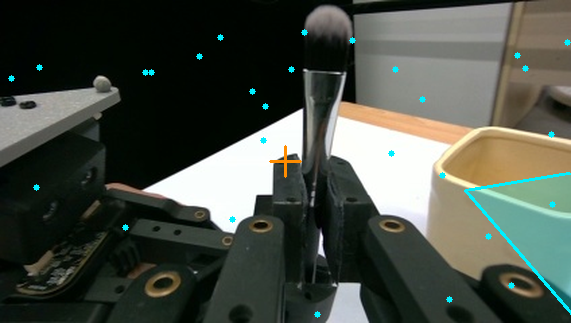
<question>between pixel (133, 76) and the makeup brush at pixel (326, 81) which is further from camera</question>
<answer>pixel (133, 76)</answer>
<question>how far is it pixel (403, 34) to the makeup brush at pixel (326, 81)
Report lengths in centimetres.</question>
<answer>155.2</answer>
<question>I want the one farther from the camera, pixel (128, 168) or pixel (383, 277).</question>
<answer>pixel (128, 168)</answer>
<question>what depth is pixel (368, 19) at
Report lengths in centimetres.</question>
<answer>149.4</answer>
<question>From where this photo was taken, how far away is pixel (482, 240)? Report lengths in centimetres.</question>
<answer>17.8</answer>
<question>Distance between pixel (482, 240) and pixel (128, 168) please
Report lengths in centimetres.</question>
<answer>103.8</answer>
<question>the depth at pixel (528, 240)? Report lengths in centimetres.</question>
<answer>15.6</answer>
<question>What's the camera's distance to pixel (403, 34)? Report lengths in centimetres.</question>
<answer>140.0</answer>
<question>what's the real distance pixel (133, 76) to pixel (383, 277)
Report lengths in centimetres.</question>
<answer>101.3</answer>
